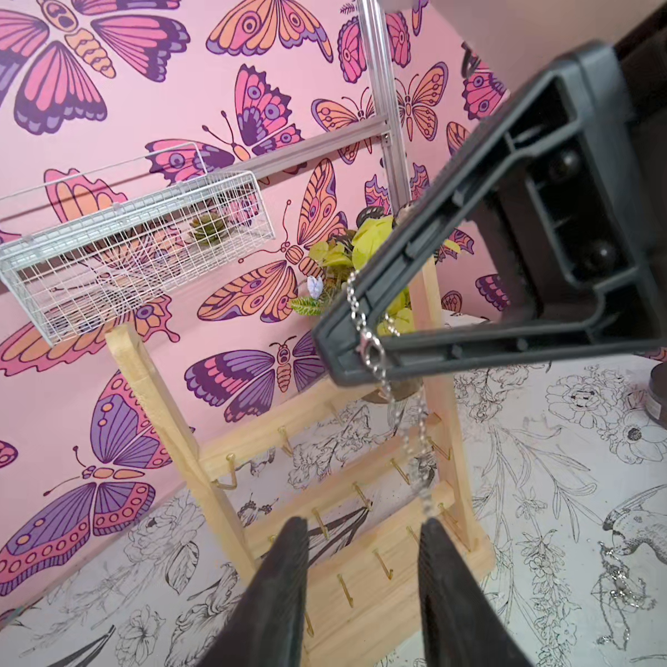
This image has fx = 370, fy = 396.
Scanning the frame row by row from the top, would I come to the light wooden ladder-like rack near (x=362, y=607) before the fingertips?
No
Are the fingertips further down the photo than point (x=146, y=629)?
No
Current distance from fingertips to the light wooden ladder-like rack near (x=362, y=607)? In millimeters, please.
About 315 millimeters
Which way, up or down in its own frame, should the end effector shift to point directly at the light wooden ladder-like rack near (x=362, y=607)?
Down
